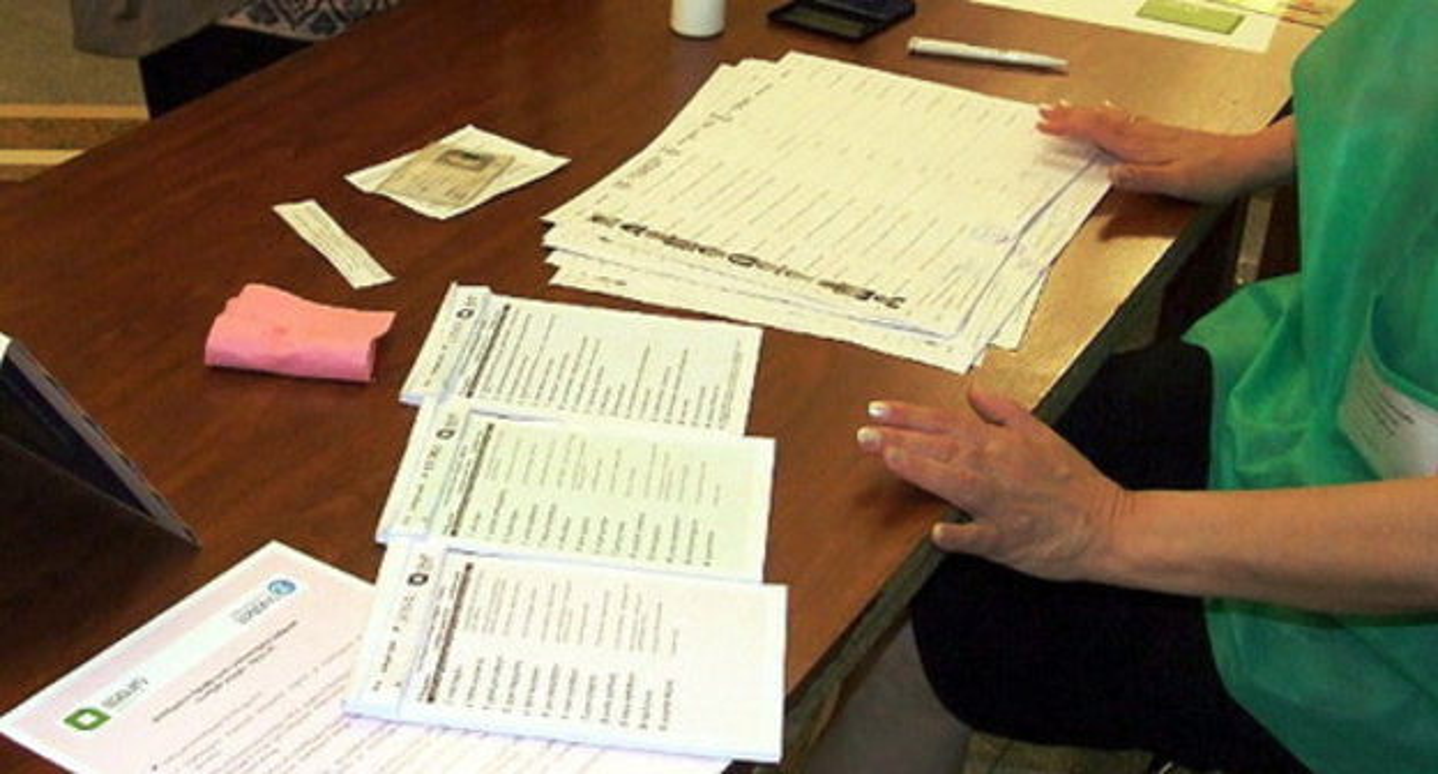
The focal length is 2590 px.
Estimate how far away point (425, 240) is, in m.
1.80
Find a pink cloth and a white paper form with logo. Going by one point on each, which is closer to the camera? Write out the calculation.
Pink cloth: pixel (296, 337), depth ≈ 164.9 cm
White paper form with logo: pixel (572, 653), depth ≈ 145.3 cm
Comparison: 145.3 < 164.9
Answer: white paper form with logo
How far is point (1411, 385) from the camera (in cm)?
168.5
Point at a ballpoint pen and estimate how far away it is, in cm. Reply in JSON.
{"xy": [982, 54], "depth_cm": 215.9}
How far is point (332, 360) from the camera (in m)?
1.64
